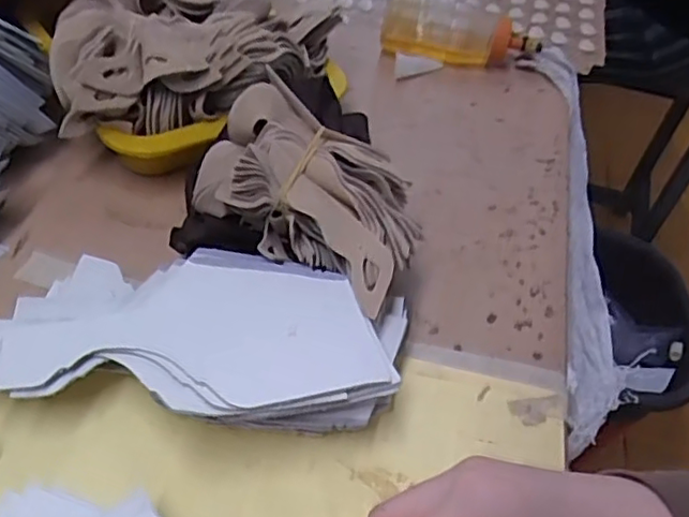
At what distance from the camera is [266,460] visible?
0.348 metres

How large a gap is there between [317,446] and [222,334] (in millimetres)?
80

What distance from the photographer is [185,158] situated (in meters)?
0.471

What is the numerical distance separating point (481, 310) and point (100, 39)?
30.8 centimetres

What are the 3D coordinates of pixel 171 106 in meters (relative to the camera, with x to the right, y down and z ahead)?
(-0.120, -0.104, 0.464)

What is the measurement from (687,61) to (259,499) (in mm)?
1055

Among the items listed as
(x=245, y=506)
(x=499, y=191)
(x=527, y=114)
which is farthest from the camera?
(x=527, y=114)

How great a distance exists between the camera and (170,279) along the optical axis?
368 millimetres

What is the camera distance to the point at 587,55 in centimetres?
73.8

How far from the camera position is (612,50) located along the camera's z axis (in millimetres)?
1084

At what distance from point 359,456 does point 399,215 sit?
0.141 meters

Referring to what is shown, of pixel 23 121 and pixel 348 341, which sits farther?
pixel 23 121

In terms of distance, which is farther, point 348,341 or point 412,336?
point 412,336

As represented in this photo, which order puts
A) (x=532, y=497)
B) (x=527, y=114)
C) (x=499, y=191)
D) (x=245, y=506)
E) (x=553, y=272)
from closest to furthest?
(x=532, y=497) → (x=245, y=506) → (x=553, y=272) → (x=499, y=191) → (x=527, y=114)

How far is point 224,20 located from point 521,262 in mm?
263

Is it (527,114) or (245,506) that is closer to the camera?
(245,506)

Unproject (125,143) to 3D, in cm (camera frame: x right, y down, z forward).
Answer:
(-14.9, -7.8, 45.3)

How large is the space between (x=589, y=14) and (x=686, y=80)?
0.444 meters

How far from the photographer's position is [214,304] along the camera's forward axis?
0.360 metres

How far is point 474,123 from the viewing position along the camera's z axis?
581 millimetres

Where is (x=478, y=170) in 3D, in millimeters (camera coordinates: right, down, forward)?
(103, -68, 528)

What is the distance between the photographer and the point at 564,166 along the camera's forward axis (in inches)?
21.20

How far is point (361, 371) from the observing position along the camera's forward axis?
1.111 feet
